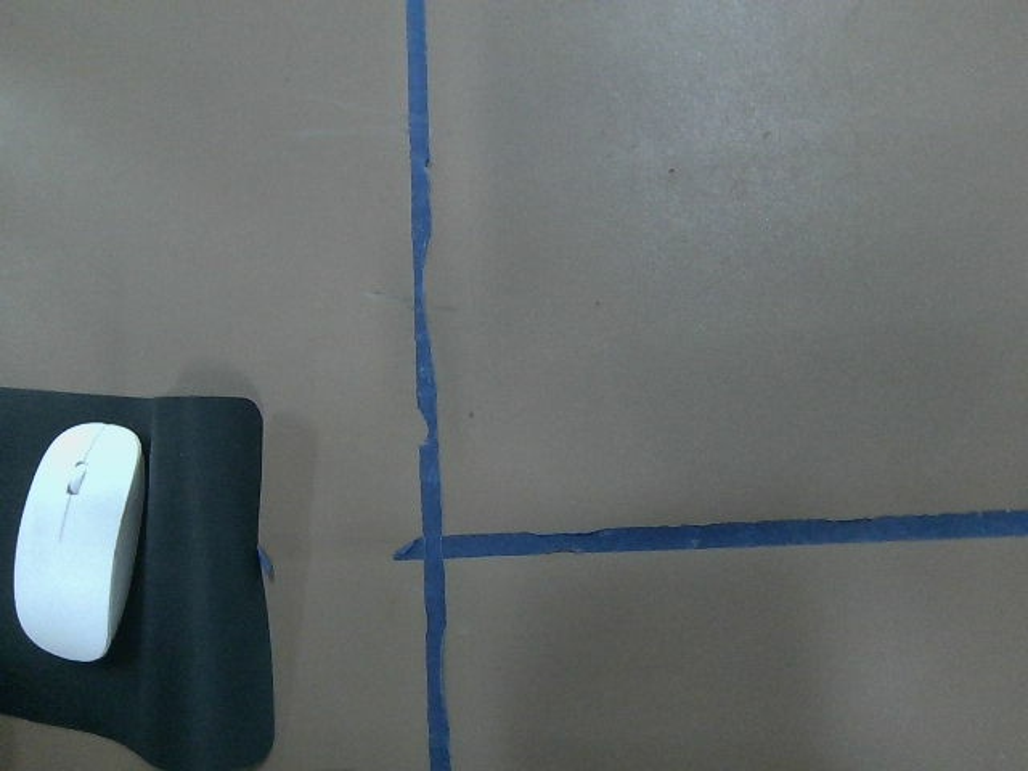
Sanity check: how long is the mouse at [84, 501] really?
0.113 metres.
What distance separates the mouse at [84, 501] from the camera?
It's 0.350 metres away.
